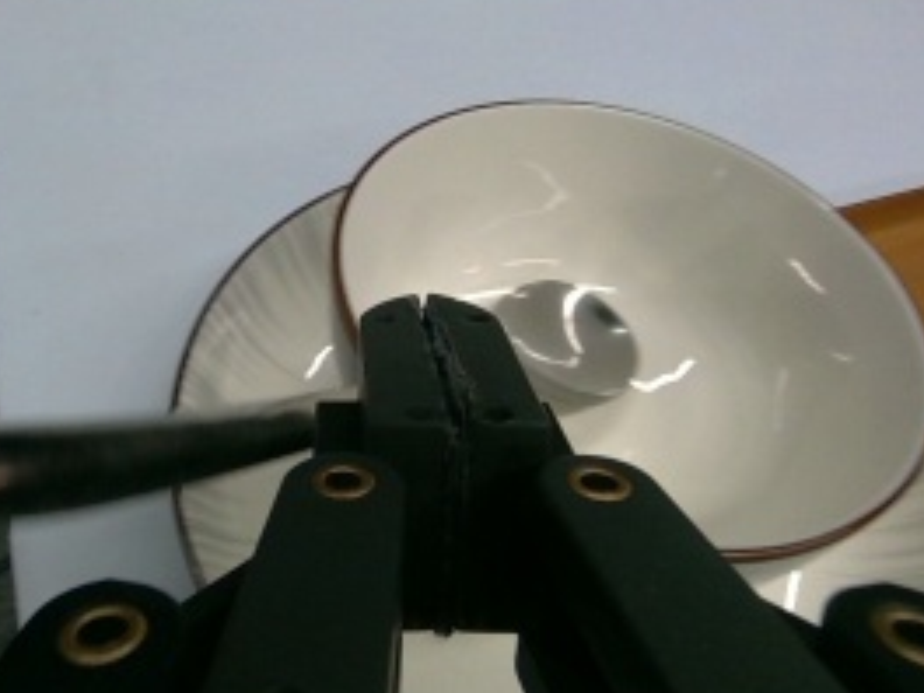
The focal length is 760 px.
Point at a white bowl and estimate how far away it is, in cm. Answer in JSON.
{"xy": [771, 414], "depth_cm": 16.4}
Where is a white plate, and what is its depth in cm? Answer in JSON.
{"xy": [267, 348], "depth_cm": 19.5}
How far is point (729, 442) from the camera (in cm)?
16.9
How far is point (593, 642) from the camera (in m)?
0.059
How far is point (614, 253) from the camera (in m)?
0.194
